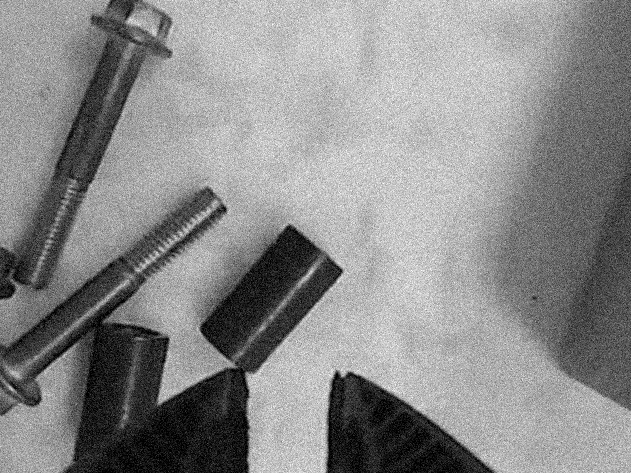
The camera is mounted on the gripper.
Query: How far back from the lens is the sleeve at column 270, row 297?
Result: 0.207 m
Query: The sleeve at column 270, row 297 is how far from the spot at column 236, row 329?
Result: 0.012 m
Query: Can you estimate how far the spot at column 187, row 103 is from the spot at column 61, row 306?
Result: 0.062 m
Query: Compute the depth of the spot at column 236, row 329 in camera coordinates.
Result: 0.210 m
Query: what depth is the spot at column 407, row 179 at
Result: 0.222 m
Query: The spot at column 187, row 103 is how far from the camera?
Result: 0.228 m
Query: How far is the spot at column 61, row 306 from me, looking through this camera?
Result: 0.216 m
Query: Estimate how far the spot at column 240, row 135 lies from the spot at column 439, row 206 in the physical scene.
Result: 0.055 m
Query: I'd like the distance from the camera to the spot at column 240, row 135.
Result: 0.226 m
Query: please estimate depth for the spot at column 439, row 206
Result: 0.221 m
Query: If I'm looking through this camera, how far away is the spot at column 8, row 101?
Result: 0.231 m
